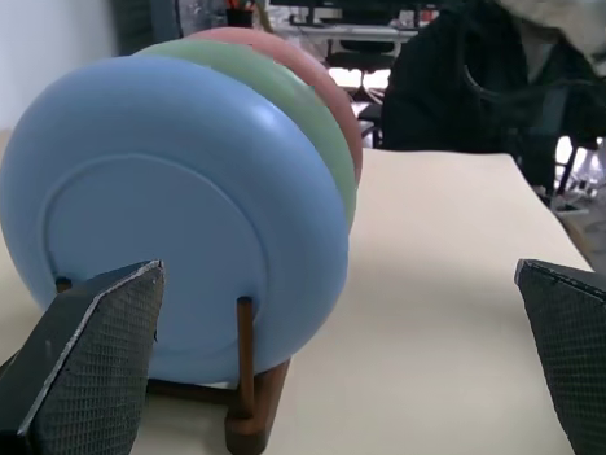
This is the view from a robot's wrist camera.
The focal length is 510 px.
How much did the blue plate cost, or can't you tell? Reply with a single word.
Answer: Unknown
Can you see whether the point at column 124, row 431 or the blue plate at column 171, row 198 is farther from the camera?
Answer: Farther: the blue plate at column 171, row 198
How far is the point at column 225, row 118 from where the picture was taken? I need it in centimeters.
Answer: Close to 21 centimeters.
distance from camera to the point at column 159, row 245? I need it in centimeters.
Answer: 24 centimeters from the camera.
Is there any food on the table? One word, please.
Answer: No
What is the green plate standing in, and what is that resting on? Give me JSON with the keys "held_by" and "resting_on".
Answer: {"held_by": "brown rack", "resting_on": "table"}
